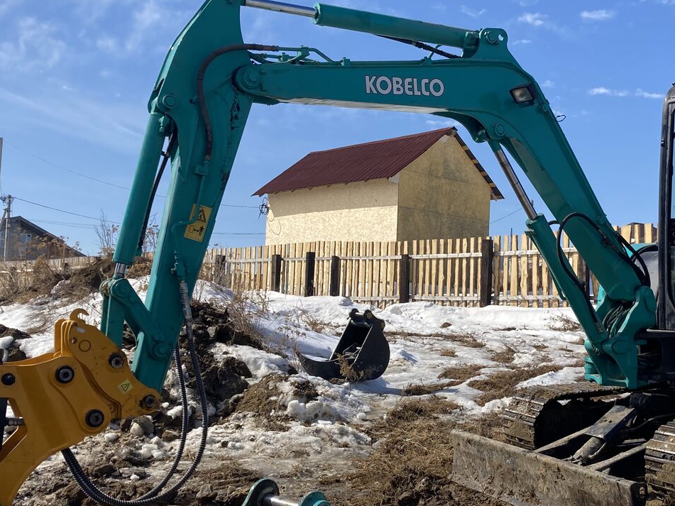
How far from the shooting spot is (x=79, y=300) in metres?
13.3

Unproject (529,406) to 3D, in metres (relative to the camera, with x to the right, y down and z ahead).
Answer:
(1.45, 1.16, 6.49)

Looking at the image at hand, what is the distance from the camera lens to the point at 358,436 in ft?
26.1

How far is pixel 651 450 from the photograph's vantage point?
5.32 metres

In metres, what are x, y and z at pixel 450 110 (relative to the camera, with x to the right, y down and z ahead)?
(0.76, -0.96, 5.86)

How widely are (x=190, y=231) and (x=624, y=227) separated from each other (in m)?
14.5

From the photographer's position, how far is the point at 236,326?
34.8ft

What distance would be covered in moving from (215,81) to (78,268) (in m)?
10.2

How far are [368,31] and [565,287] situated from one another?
2.21 m

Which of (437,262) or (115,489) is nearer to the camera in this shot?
(115,489)

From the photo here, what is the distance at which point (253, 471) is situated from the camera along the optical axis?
22.4ft

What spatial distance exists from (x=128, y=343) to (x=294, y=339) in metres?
2.24

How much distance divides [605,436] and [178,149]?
330 centimetres

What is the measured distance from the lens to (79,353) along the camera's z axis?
4307 mm

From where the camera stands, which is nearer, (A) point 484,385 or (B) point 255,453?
(B) point 255,453

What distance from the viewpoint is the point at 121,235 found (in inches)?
191

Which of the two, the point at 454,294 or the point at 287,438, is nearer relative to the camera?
the point at 287,438

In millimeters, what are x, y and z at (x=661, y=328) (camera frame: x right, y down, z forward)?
(2301, 535, 6008)

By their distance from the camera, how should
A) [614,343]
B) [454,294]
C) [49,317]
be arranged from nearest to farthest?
[614,343] → [49,317] → [454,294]

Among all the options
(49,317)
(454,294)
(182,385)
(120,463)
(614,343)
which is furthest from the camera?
(454,294)

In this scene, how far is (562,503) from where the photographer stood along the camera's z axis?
209 inches

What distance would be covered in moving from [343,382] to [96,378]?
18.4 feet

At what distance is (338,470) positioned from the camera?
697cm
